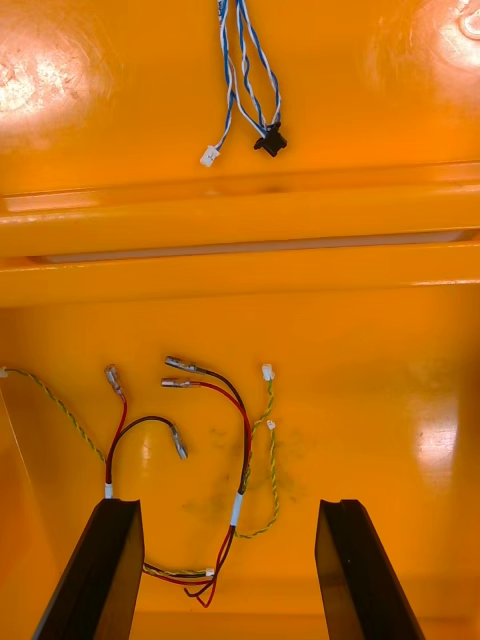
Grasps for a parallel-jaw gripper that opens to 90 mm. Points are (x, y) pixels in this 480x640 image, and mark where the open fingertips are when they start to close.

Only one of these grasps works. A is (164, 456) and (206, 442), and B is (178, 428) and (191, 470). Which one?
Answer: A

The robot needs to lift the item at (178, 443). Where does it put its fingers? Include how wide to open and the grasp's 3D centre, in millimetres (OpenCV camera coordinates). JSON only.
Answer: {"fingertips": [[159, 446], [200, 434]], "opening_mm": 27, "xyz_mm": [-31, 72, 235]}

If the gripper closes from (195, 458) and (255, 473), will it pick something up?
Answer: No

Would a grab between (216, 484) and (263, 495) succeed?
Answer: Yes

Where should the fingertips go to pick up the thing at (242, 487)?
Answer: [[213, 513], [253, 520]]

